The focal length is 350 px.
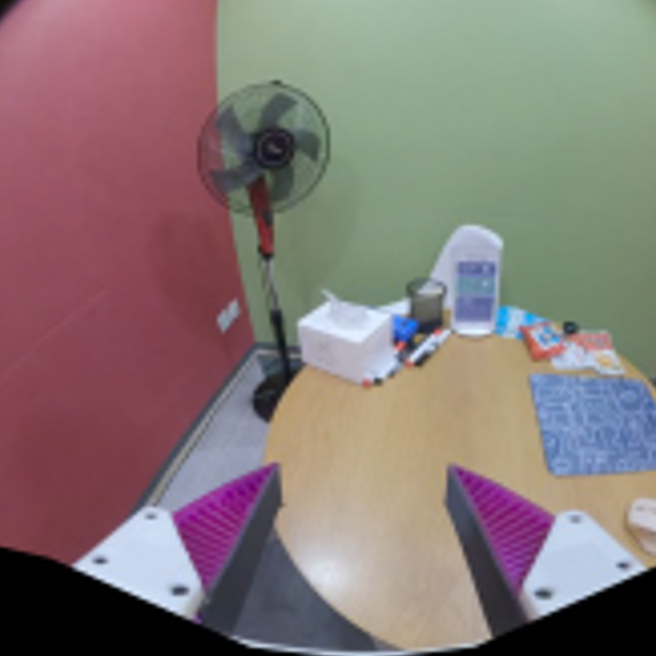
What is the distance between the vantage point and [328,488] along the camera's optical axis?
456mm

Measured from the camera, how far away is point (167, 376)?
1.353 meters

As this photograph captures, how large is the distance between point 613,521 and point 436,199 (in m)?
1.321

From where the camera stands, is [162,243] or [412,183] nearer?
[162,243]

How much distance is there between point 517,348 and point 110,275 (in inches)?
48.06

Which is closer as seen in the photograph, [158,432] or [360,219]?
[158,432]

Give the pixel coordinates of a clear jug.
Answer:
(472, 283)

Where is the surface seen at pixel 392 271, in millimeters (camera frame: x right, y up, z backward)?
(290, 259, -1574)

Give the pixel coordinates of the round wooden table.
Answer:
[396, 456]

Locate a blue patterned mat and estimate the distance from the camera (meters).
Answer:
[605, 424], 0.457 meters

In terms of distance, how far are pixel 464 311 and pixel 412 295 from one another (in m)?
0.123

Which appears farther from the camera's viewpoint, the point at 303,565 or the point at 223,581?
the point at 303,565

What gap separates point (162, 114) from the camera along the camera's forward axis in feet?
3.491

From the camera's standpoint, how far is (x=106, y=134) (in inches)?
33.31

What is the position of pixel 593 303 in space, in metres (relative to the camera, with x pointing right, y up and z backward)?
(1.258, 0.130, -1.329)

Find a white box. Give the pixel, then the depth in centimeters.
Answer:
(340, 328), 64.2 centimeters

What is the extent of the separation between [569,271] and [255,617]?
1.851 metres

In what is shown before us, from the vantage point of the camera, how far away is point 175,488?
1290 millimetres

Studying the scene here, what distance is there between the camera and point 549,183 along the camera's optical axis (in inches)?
45.25

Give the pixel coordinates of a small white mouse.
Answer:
[653,521]

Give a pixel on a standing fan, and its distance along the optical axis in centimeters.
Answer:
[267, 158], 95.6 centimeters

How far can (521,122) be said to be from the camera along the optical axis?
3.472 ft

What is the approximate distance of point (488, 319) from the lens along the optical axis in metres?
0.729
